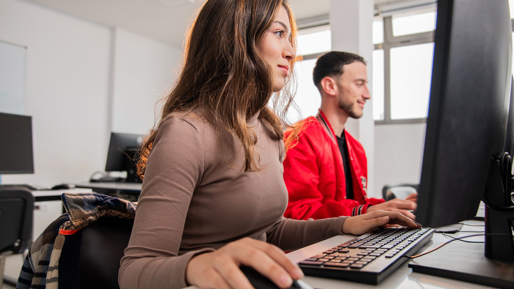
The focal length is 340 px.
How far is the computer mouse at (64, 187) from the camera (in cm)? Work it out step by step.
Edges: (52, 187), (75, 185)
Actual size ≈ 19.6 cm
Apparent size = √((75 − 52)² + (187 − 185)²) = 23 px
Depth = focal length × actual size / apparent size = 340 × 19.6 / 23 = 289.7 cm
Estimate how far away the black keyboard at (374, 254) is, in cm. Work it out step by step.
Edges: (315, 276), (430, 228)
Actual size ≈ 19.0 cm
Apparent size = √((430 − 315)² + (276 − 228)²) = 125 px
Depth = focal length × actual size / apparent size = 340 × 19.0 / 125 = 51.7 cm
